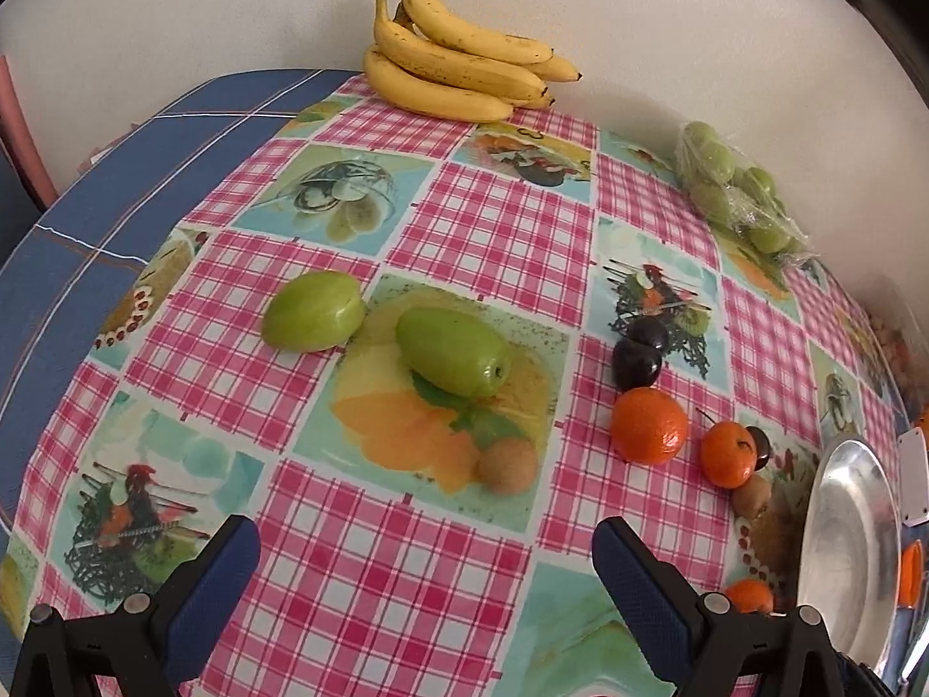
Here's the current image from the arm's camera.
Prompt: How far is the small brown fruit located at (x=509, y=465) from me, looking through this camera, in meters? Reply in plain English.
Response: The depth of the small brown fruit located at (x=509, y=465) is 0.16 m.

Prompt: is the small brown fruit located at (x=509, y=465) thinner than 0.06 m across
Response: Yes.

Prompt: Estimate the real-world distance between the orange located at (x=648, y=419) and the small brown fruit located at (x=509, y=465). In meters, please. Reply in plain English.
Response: The distance separating the orange located at (x=648, y=419) and the small brown fruit located at (x=509, y=465) is roughly 0.07 m.

